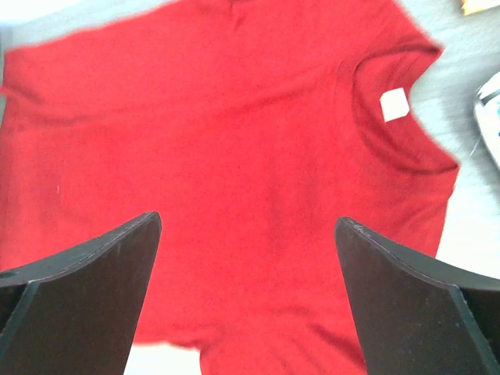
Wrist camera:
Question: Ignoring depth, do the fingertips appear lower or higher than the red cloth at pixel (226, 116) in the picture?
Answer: Lower.

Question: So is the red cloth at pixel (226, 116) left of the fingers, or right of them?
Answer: Left.

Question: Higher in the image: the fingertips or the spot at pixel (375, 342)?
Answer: The fingertips.

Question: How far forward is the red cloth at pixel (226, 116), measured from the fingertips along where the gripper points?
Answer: About 224 mm.

